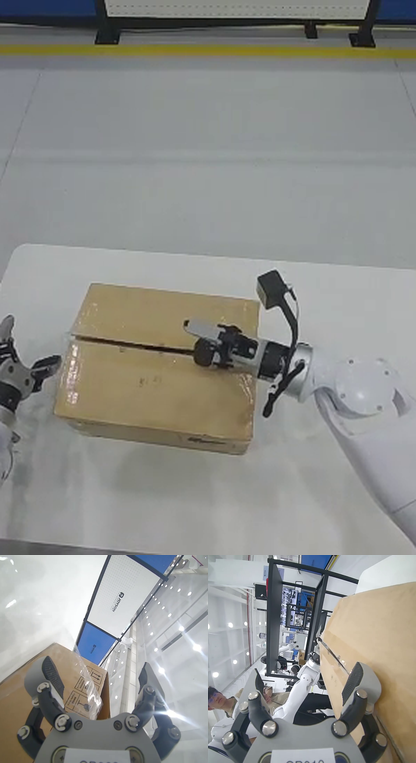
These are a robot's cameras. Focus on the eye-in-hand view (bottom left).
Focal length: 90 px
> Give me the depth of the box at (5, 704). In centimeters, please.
11.5 centimeters, roughly.
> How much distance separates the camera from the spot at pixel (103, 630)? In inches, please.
96.4 inches from the camera.
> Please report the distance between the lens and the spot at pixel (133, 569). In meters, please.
Somewhere near 1.591 meters.
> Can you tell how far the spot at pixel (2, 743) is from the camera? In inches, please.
That's 3.6 inches.
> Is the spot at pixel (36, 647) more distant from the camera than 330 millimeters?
No.
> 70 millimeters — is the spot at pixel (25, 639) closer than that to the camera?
No.
